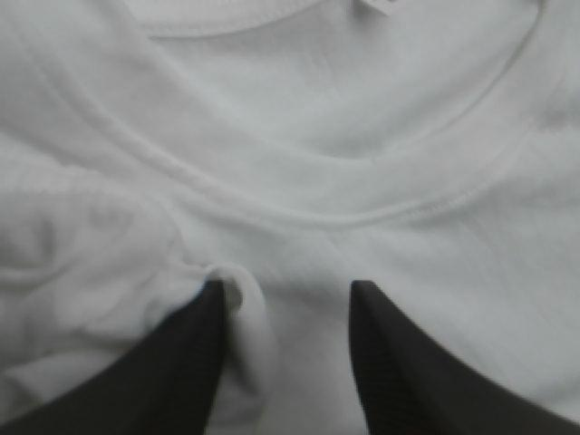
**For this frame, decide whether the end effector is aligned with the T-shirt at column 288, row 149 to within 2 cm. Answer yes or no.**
No

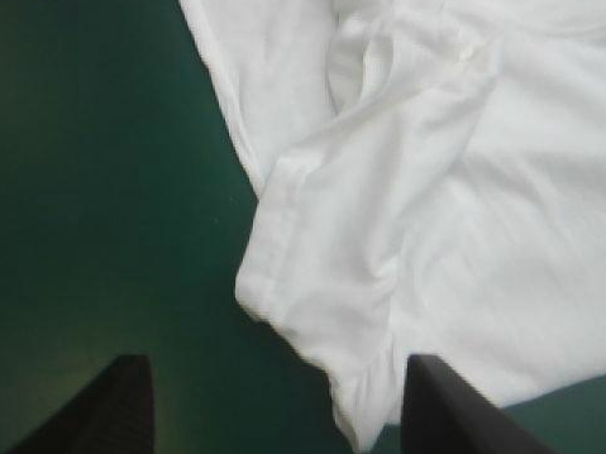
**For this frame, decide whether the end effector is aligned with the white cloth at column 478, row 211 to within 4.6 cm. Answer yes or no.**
No

